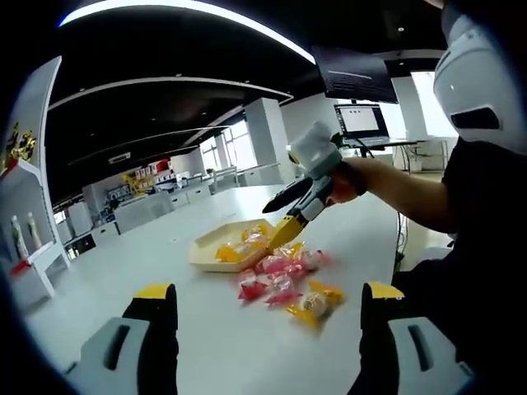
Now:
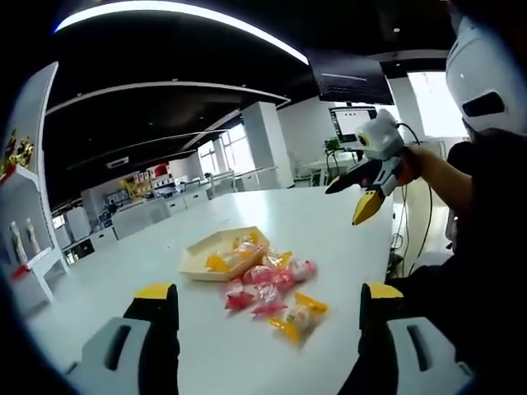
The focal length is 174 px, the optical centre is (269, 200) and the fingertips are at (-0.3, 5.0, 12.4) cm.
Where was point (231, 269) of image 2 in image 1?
[244, 259]
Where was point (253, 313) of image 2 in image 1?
[267, 303]
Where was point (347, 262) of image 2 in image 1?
[358, 252]
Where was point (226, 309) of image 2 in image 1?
[240, 298]
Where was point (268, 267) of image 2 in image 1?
[281, 256]
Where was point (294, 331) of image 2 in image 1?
[311, 317]
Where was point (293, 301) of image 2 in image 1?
[308, 289]
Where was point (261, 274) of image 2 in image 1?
[274, 264]
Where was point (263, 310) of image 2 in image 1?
[278, 299]
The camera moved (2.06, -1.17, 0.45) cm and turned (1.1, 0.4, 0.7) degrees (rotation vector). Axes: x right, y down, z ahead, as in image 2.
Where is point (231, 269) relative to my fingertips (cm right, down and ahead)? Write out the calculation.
Match in image 1: (244, 259)
Lens distortion: too large to triangulate
Depth by eye ≈ 27.0 cm
Right of the camera ≈ -6.2 cm
Down from the camera ≈ 11.5 cm
Offset = (right, down, depth) - fingertips = (-6.2, 11.5, 27.0) - (-0.3, 5.0, 12.4) = (-5.9, 6.5, 14.6) cm
If I closed now, would that point be between the fingertips? no
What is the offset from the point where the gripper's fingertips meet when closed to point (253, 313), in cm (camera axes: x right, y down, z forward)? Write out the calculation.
Match in image 1: (267, 303)
Lens distortion: too large to triangulate
Depth by eye ≈ 19.5 cm
Right of the camera ≈ -2.1 cm
Down from the camera ≈ 15.1 cm
Offset = (right, down, depth) - fingertips = (-2.1, 15.1, 19.5) - (-0.3, 5.0, 12.4) = (-1.8, 10.1, 7.1) cm
If I closed now, would that point be between the fingertips? no
